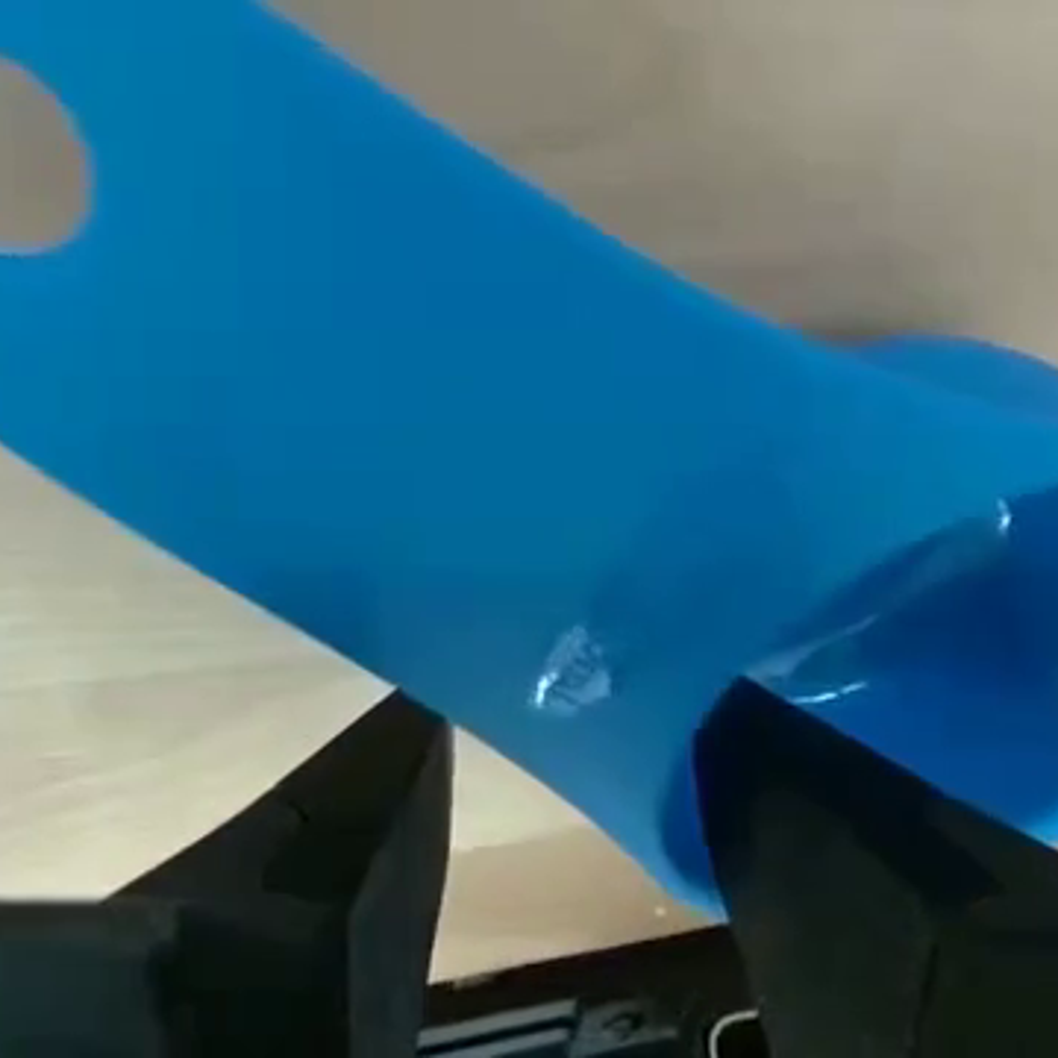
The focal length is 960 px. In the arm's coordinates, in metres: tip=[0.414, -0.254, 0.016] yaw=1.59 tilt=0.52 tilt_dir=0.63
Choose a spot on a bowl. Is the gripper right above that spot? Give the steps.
Bowl: at (606, 736)
Where the gripper would land: (569, 704)
Gap right in the picture ≈ -0.005 m (measured parallel to the ground, though from here the point appears right of the landing spot)
Gap up in the picture ≈ 0.021 m (measured parallel to the ground, though from here the point appears below the landing spot)
Picture right, in the arm's axes = (cos(yaw), sin(yaw)) = (cos(1.59), sin(1.59)) = (-0.019, 1.000)
Picture up, in the arm's axes = (-sin(yaw), cos(yaw)) = (-1.000, -0.019)
Move = gap right × picture right + gap up × picture up = -0.005 × (-0.019, 1.000) + 0.021 × (-1.000, -0.019) = (-0.021, -0.005) m
Target = tip + move = (0.414, -0.254) + (-0.021, -0.005) = (0.393, -0.259) m
Length of the move = √((-0.021)² + (-0.005)²) = 0.022 m
Lined up (within 0.02 m)? 0.022 ≥ 0.02, so no
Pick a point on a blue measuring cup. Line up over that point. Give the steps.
Blue measuring cup: at (504, 442)
Where the gripper would land: (569, 704)
Gap right in the picture ≈ -0.013 m
Gap up in the picture ≈ 0.051 m
Picture right, in the arm's axes = (cos(yaw), sin(yaw)) = (cos(1.59), sin(1.59)) = (-0.019, 1.000)
Picture up, in the arm's axes = (-sin(yaw), cos(yaw)) = (-1.000, -0.019)
Move = gap right × picture right + gap up × picture up = -0.013 × (-0.019, 1.000) + 0.051 × (-1.000, -0.019) = (-0.051, -0.014) m
Target = tip + move = (0.414, -0.254) + (-0.051, -0.014) = (0.363, -0.268) m
Length of the move = √((-0.051)² + (-0.014)²) = 0.053 m
Lined up before the move (within 0.02 m)? 0.053 ≥ 0.02, so no
